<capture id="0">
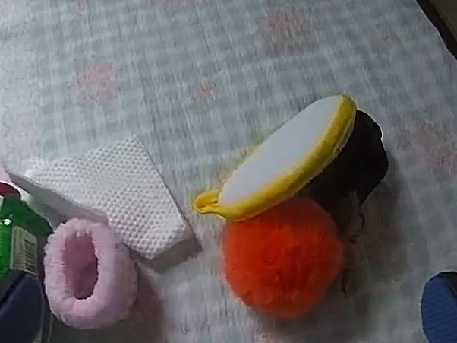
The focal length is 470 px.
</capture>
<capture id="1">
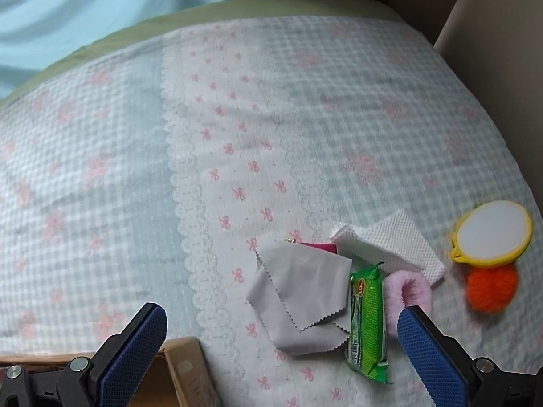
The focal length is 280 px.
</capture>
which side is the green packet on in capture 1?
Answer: right
